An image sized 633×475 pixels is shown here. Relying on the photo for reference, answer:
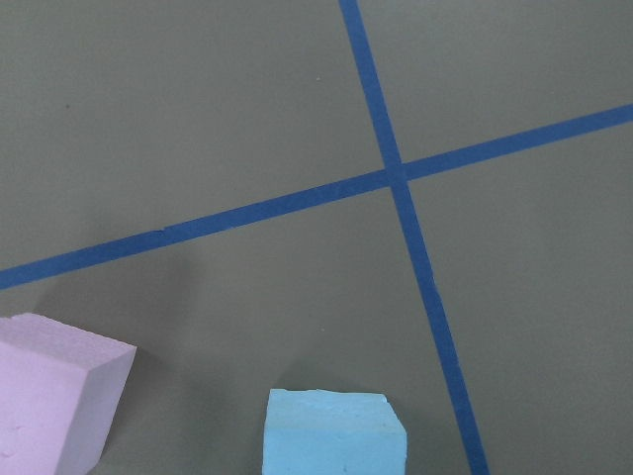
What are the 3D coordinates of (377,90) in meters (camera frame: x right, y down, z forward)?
(0.034, -0.084, 0.258)

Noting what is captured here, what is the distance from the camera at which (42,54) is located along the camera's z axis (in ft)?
0.82

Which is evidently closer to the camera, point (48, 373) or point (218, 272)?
point (48, 373)

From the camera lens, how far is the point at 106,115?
9.81 inches

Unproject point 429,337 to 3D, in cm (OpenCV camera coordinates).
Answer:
(6.3, 5.4, 25.4)

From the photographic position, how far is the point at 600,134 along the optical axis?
265 millimetres

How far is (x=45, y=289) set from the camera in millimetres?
243

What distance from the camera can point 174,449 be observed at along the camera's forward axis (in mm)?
243

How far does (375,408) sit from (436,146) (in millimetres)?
144

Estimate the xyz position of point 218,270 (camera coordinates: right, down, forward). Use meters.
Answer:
(-0.053, 0.017, 0.249)

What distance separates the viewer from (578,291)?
260mm

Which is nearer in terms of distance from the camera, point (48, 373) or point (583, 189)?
point (48, 373)

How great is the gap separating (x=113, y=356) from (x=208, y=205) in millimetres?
89

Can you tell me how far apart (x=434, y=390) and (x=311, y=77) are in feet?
0.61

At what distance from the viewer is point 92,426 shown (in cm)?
20.9

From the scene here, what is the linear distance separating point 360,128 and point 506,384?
0.539 feet

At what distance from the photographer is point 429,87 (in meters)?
0.26

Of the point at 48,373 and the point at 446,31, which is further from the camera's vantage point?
the point at 446,31

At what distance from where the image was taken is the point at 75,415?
186 millimetres

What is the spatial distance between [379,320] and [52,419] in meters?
0.16

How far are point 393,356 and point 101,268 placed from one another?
16.5cm
